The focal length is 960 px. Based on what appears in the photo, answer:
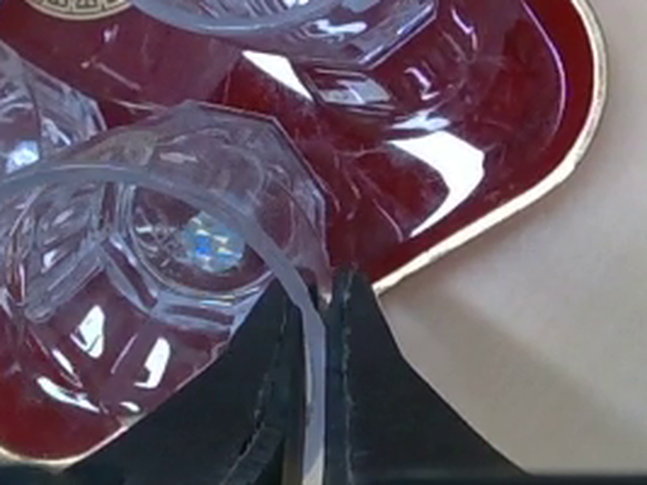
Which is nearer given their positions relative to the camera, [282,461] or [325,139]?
[282,461]

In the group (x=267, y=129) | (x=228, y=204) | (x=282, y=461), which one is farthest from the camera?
(x=267, y=129)

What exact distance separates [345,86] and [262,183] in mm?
30

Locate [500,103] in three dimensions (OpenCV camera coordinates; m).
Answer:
(0.039, -0.030, 0.207)

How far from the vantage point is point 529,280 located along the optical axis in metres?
0.21

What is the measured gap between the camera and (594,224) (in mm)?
204

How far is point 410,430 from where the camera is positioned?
8.8 centimetres

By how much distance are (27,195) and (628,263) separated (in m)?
0.13

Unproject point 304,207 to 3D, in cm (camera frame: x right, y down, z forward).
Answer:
(-0.4, -0.8, 21.2)

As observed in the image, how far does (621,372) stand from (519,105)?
0.06 metres

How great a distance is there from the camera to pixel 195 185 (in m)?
0.20

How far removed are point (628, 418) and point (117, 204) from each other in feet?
0.38

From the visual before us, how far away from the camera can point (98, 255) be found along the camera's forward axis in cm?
21.1

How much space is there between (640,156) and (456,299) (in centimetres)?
5.0

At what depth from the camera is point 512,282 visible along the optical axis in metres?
0.21

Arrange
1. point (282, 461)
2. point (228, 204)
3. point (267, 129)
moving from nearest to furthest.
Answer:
point (282, 461), point (228, 204), point (267, 129)

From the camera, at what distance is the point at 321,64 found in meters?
0.21

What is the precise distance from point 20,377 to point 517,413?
0.369 ft

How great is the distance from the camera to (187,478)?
77 mm

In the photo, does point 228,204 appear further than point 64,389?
No

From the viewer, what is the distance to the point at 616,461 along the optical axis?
201 millimetres

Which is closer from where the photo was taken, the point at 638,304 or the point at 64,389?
the point at 638,304

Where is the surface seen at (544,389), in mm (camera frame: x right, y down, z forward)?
(47, 31, 205)
